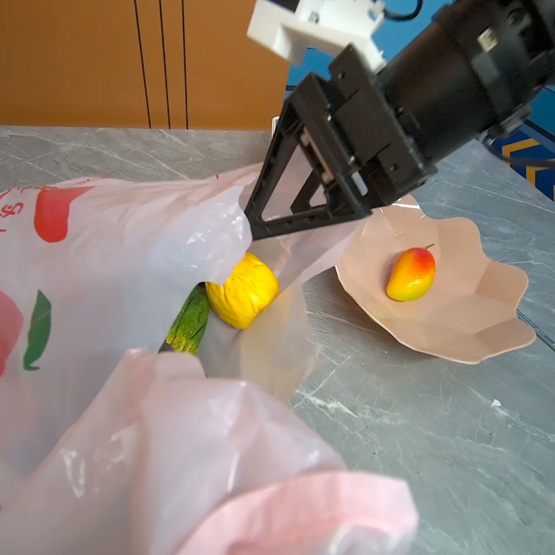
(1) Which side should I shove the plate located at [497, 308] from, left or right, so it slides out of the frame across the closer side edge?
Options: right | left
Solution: left
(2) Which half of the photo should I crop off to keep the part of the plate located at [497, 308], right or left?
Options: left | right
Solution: left
